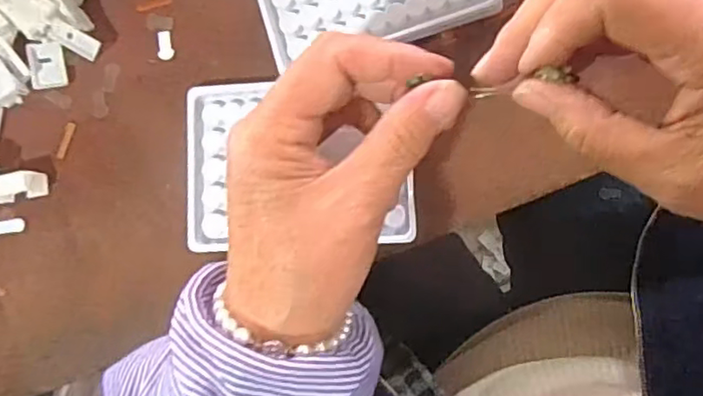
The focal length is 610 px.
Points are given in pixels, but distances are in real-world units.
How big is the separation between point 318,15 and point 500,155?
12.9 centimetres

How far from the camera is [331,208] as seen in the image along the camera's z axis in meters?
0.230

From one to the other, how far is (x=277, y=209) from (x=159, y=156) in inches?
6.99

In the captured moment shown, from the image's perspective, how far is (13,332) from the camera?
0.405m

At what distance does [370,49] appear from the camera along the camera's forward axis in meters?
0.232

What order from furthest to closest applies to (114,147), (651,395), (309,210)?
(114,147), (651,395), (309,210)

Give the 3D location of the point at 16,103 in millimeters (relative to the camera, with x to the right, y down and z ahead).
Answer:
(-200, -60, 410)

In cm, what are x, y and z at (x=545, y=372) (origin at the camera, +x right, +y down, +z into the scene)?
(11.7, 10.3, 35.7)

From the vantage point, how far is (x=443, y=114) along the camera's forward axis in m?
0.234

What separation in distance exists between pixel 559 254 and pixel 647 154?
384 millimetres

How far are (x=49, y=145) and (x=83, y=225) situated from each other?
0.056 metres

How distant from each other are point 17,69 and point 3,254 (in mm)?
111

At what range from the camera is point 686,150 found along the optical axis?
18.3cm

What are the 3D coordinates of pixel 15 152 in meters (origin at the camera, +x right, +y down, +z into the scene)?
(-0.198, -0.030, 0.409)

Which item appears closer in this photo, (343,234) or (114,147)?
(343,234)

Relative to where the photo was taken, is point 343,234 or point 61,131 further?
point 61,131

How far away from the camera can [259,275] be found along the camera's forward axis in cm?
23.6

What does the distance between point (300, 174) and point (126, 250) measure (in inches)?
7.50

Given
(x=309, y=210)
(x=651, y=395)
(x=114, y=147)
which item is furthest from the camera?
(x=114, y=147)

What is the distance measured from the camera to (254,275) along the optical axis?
237 mm

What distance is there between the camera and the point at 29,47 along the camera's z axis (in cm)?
39.7

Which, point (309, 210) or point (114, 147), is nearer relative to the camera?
point (309, 210)

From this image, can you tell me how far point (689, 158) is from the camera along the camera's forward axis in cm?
18.3
